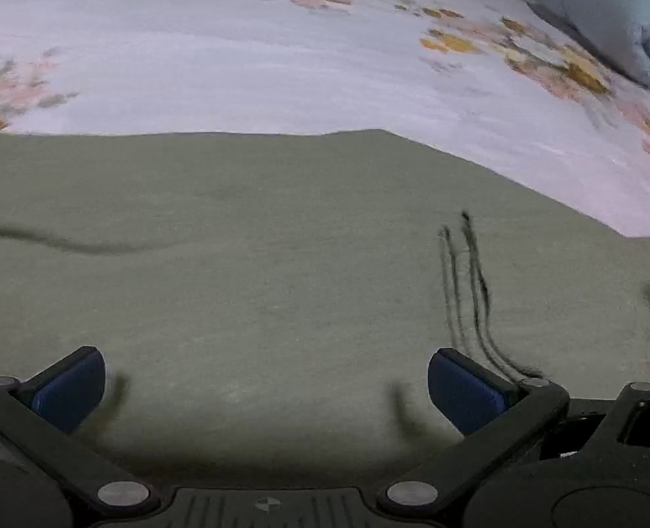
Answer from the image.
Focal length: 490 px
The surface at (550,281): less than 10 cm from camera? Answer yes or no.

no

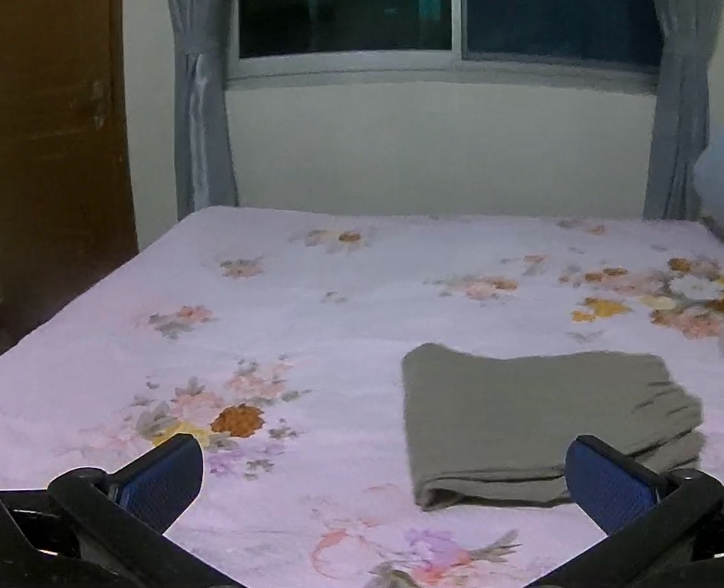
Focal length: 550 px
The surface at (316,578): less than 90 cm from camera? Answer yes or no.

yes

